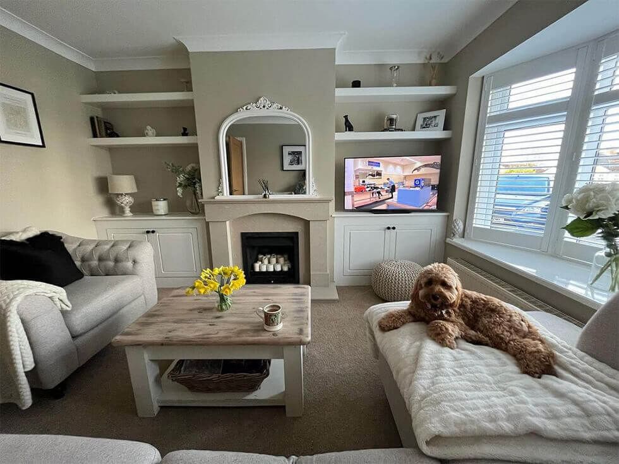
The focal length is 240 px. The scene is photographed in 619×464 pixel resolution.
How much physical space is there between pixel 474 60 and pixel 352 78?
46.4 inches

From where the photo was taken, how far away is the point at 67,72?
245 cm

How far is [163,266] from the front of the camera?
284 centimetres

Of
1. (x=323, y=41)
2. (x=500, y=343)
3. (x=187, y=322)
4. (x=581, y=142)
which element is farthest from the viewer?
(x=323, y=41)

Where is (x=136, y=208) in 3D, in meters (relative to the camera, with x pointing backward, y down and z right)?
(-3.08, -0.30, -2.22)

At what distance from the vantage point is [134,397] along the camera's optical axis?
1282 mm

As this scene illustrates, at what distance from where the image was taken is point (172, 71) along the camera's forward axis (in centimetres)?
277

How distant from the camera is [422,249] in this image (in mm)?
2777

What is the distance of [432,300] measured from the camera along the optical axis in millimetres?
1098

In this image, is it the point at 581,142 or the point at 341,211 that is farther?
the point at 341,211

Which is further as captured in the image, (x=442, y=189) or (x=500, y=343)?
(x=442, y=189)

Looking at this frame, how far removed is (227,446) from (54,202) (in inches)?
107

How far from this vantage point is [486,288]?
189 centimetres

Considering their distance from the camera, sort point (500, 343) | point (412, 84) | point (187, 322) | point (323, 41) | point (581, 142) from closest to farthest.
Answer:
point (500, 343) → point (187, 322) → point (581, 142) → point (323, 41) → point (412, 84)

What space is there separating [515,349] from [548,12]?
6.83 feet

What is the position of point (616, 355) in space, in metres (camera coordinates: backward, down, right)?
(-0.81, 0.41, 1.03)

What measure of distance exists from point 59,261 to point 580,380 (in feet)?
9.40

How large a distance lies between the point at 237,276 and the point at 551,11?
8.41ft

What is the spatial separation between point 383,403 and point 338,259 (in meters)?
1.61

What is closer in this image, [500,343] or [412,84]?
[500,343]

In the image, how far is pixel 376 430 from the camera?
3.92 ft

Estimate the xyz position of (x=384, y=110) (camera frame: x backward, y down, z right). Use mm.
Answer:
(-2852, -1440, 889)

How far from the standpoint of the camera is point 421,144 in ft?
9.51
